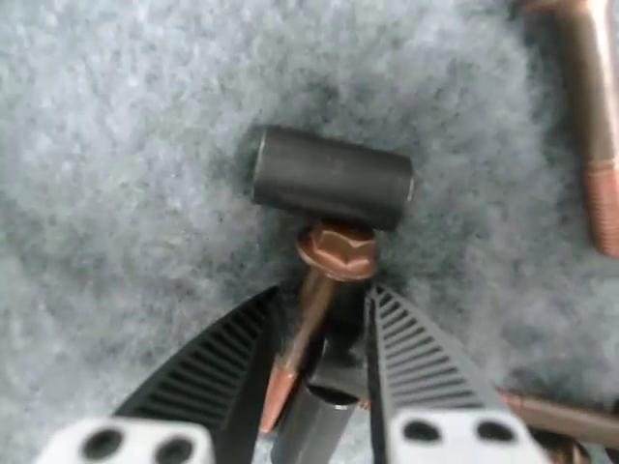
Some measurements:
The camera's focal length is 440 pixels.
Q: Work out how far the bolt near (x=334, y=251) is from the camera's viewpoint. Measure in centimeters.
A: 10 cm from the camera.
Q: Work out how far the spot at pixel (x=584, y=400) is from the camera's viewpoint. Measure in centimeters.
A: 14 cm from the camera.
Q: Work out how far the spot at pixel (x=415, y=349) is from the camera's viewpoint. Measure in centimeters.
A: 9 cm from the camera.
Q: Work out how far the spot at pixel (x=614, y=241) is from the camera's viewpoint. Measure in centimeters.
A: 11 cm from the camera.
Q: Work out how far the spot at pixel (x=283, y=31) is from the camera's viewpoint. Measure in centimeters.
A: 10 cm from the camera.
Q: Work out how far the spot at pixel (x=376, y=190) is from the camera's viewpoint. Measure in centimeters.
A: 10 cm from the camera.
